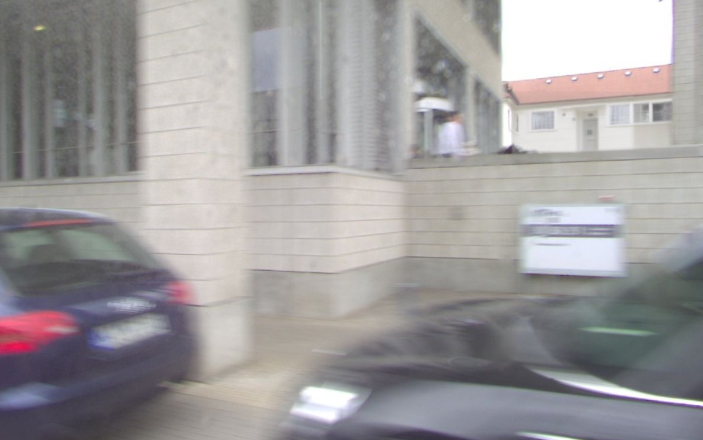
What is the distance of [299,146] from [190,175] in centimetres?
313

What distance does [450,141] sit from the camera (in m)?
9.61

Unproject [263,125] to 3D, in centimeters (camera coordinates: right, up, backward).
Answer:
(-143, 147, -929)

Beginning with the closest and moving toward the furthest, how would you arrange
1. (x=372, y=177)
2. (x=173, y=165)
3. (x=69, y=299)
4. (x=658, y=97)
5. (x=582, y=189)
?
(x=69, y=299), (x=173, y=165), (x=372, y=177), (x=582, y=189), (x=658, y=97)

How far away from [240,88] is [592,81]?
7286 centimetres

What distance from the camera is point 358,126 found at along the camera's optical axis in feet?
27.0

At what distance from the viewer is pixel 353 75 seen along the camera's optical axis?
25.1ft

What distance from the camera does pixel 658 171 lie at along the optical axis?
8.43m

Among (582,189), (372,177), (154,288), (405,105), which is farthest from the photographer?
(405,105)

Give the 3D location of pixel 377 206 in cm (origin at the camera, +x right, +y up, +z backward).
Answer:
(35, 19, -843)

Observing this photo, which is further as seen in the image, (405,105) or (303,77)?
(405,105)

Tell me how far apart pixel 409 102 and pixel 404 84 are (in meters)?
0.35

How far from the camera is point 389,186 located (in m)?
8.91

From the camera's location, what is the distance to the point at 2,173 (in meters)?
9.92

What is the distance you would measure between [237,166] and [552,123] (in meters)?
66.5

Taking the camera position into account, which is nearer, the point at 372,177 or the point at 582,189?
the point at 372,177

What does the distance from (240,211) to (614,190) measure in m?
5.88

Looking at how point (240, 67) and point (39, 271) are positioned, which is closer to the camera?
point (39, 271)

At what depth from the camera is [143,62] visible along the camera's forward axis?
478 cm

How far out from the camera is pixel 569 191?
8.87 m

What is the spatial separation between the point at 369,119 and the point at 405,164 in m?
1.74

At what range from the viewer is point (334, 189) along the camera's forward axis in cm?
705

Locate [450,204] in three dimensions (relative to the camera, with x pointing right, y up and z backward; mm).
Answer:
(1562, 243, -9499)
